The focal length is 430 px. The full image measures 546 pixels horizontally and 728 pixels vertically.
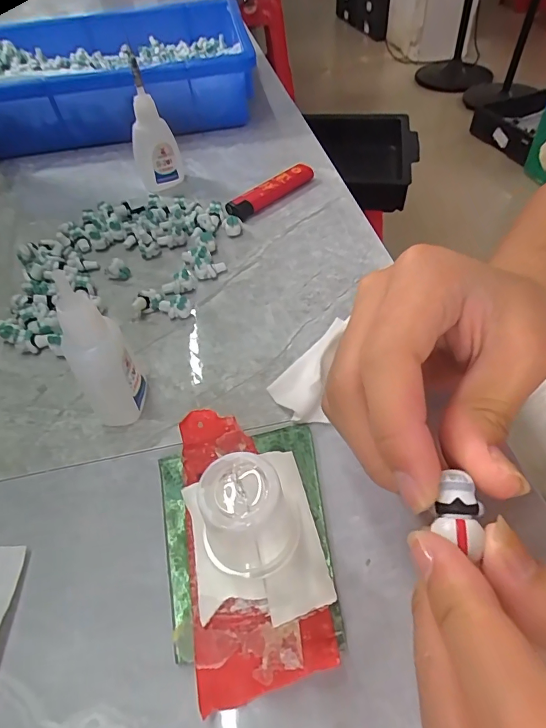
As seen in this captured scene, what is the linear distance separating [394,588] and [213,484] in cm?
7.6

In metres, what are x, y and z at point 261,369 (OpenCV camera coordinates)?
(-0.006, 0.003, 0.226)

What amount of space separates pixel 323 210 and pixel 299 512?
0.753 feet

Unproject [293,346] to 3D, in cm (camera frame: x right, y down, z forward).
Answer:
(1.1, -0.9, 23.5)

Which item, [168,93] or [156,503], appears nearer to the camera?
[156,503]

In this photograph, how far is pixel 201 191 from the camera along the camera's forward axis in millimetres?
350

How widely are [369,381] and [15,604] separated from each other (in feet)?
0.502

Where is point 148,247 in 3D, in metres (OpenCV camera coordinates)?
(-0.083, -0.078, 0.289)

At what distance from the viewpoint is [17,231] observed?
333mm

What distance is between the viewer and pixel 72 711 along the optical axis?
5.49 inches

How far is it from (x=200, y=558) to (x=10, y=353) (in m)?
0.165

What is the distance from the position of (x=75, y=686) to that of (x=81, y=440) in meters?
0.097

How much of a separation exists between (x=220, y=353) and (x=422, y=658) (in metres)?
0.165

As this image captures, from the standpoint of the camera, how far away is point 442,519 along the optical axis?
4.64 inches

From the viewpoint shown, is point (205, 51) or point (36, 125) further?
point (205, 51)

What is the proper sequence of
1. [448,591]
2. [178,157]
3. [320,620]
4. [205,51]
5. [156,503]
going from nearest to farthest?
[448,591], [320,620], [156,503], [178,157], [205,51]

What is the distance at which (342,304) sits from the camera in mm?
253

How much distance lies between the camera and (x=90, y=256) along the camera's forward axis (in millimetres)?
298

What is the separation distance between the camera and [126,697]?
14.1cm

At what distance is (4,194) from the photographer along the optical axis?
37.0cm

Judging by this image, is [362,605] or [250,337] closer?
[362,605]

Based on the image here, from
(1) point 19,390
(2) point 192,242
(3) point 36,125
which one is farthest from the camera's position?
(3) point 36,125

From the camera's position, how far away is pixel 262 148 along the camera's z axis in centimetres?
39.5
